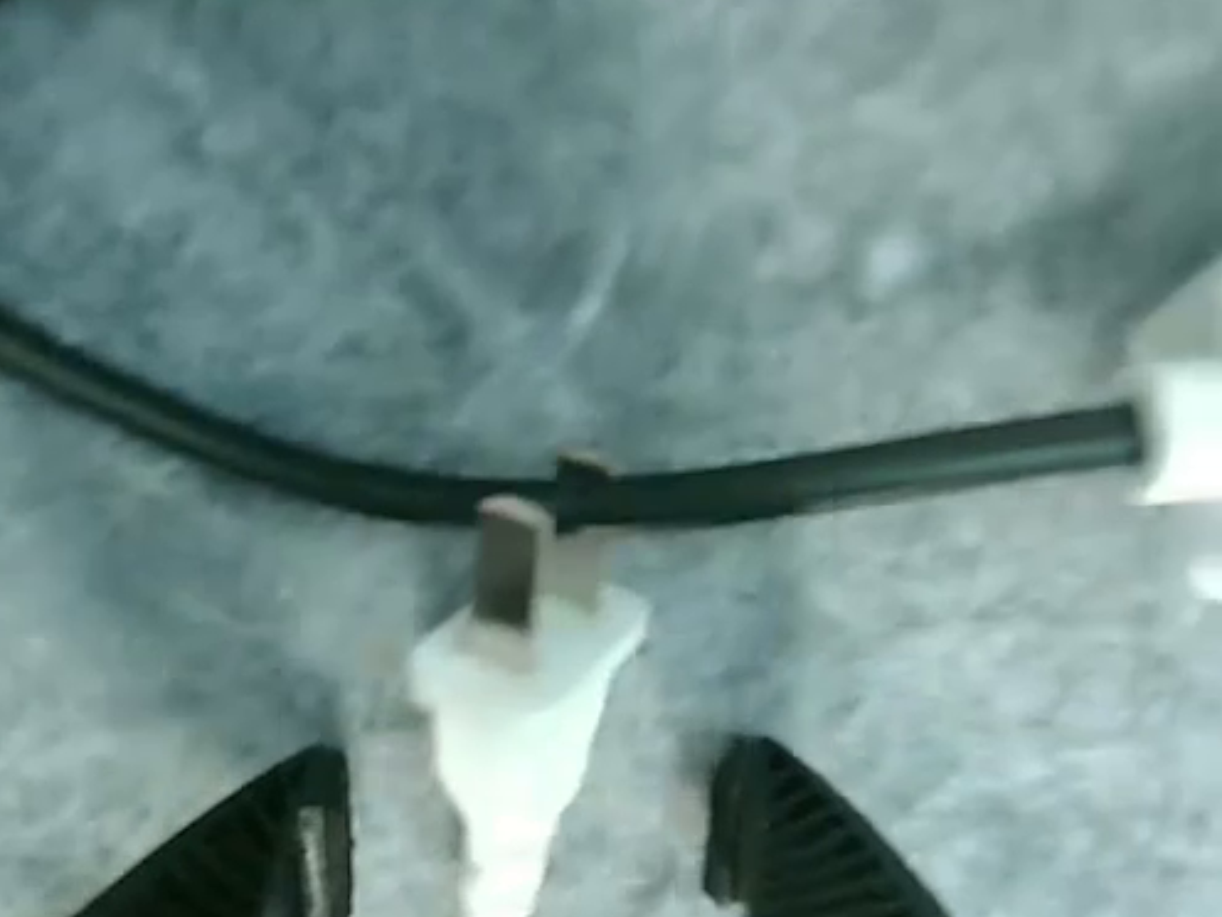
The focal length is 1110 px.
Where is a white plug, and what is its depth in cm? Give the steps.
Position in the image: (513, 679)
Endpoints: (411, 686), (586, 757)
Size in the image = √((586 − 411)² + (757 − 686)²) = 189 px
Physical size ≈ 1.9 cm
Distance = focal length × physical size / size in the image = 1110 × 1.9 / 189 = 11.2 cm
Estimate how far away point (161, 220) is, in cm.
9.7
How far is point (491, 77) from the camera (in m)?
0.09
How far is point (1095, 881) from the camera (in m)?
0.13
